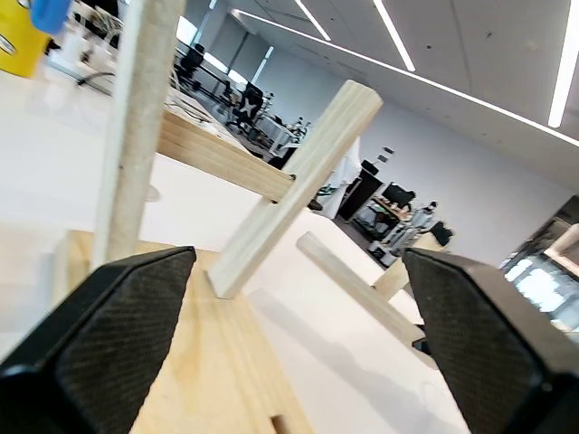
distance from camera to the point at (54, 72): 21 inches.
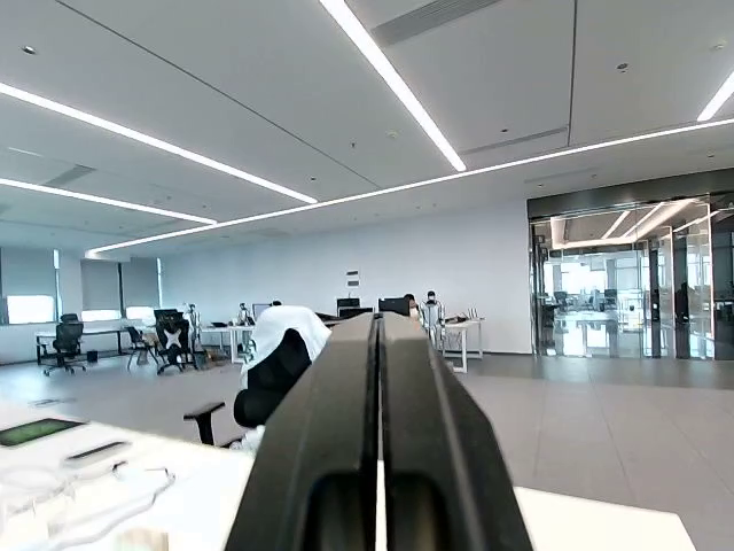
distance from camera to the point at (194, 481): 30 inches.
